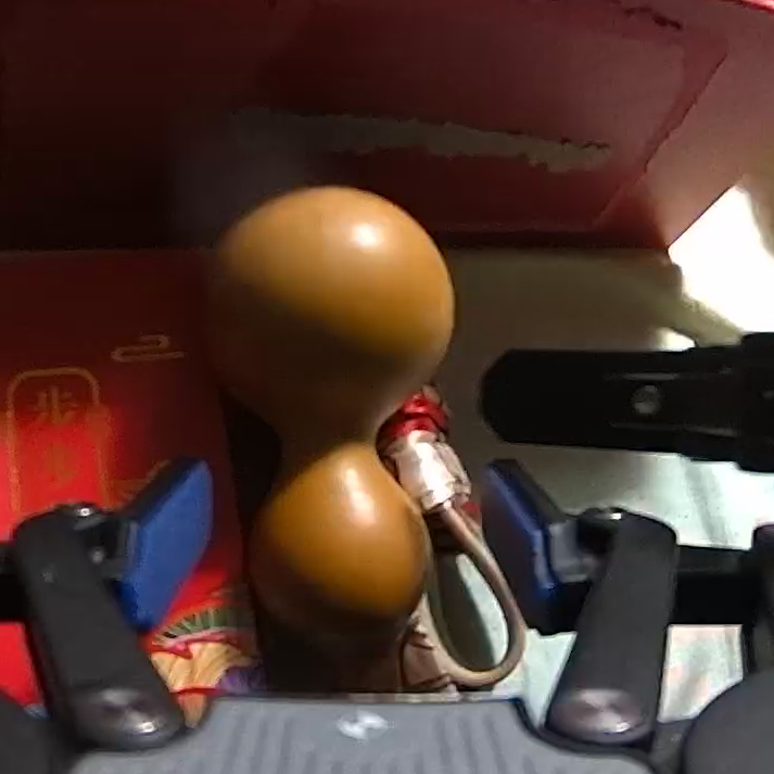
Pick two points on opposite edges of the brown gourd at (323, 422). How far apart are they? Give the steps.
Actual size ≈ 9.5 cm
Endpoints: (307, 647), (340, 188)
Size in pixels = √((340 - 307)² + (647 - 188)²) = 460 px
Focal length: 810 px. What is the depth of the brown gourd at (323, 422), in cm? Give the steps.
Distance = focal length × actual size / size in pixels = 810 × 9.5 / 460 = 16.7 cm
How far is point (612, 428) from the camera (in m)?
0.135
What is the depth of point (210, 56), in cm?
18.0
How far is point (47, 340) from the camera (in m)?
0.184
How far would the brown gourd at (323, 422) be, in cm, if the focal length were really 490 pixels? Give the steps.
Distance = focal length × actual size / size in pixels = 490 × 9.5 / 460 = 10.1 cm
